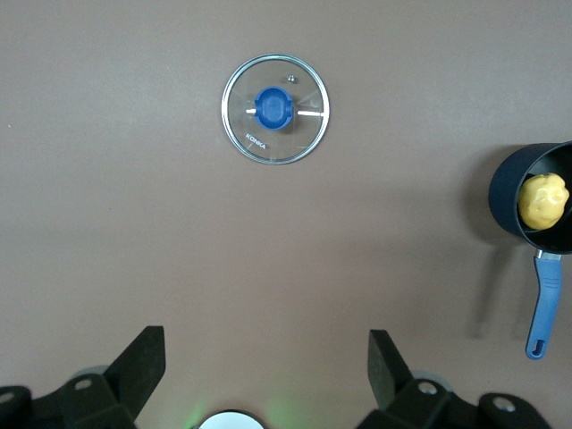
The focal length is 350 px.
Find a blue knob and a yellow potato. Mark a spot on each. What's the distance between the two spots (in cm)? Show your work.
Blue knob: pixel (273, 102), depth ≈ 50.6 cm
Yellow potato: pixel (542, 196), depth ≈ 52.2 cm
Difference in the image plane ≈ 43.2 cm
Depth difference = 52.2 - 50.6 = 1.6 cm
Straight-line distance = √(difference in the image plane² + depth difference²) = √(43.2² + 1.6²) = 43.2 cm
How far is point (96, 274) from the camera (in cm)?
62.9
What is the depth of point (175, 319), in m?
0.646
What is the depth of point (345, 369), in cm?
66.3
